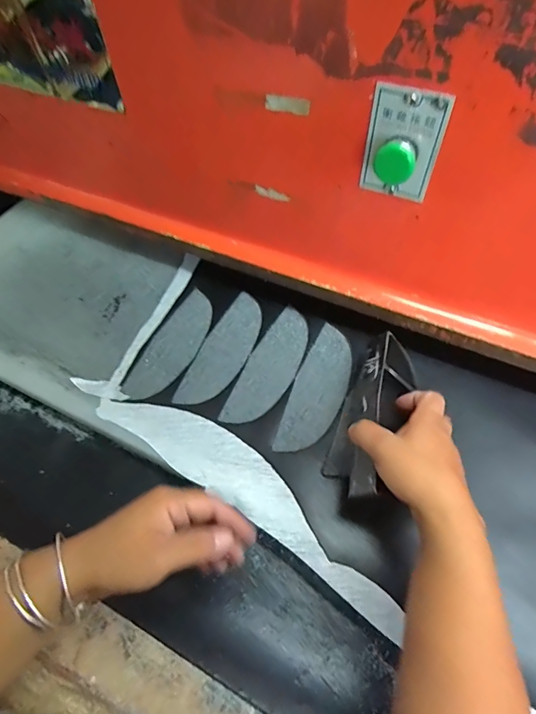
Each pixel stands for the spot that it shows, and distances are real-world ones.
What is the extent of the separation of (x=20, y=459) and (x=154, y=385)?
17.5cm

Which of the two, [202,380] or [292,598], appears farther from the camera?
[202,380]

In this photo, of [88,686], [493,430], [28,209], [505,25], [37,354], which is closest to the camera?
[505,25]

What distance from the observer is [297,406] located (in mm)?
488

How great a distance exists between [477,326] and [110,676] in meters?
0.488

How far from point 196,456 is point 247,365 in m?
0.129

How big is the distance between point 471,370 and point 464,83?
31.1 centimetres

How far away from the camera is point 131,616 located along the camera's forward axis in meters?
0.391

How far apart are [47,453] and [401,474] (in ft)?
1.320

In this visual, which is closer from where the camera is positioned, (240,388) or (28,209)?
(240,388)

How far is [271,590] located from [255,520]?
0.233 feet

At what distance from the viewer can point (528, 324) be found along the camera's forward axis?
0.436 meters

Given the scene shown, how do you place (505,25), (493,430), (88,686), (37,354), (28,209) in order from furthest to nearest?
(28,209)
(37,354)
(493,430)
(88,686)
(505,25)

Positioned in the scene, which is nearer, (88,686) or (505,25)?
(505,25)

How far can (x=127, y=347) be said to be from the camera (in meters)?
0.536

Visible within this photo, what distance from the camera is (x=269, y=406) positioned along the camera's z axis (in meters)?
0.494

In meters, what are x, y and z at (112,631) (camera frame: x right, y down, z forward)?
(-0.143, 0.253, 0.389)

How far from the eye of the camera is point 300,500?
0.443 m

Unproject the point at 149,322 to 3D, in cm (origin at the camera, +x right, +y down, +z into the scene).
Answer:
(-15.5, -4.5, 55.6)

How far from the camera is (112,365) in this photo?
51.9 cm

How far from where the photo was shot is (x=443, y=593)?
297 mm

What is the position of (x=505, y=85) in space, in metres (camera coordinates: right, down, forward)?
(0.163, -0.187, 0.292)

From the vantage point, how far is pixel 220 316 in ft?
1.842
